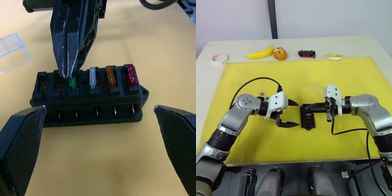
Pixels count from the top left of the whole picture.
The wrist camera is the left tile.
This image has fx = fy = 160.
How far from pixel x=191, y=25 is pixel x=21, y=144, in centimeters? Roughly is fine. ~26 cm
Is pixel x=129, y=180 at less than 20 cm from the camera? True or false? true
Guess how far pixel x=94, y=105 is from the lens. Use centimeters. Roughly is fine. About 13 cm.
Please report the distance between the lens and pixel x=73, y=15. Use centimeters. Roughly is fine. Looks like 11 cm.
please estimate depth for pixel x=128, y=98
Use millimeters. The depth is 128 mm.
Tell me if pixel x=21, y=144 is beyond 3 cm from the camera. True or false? true
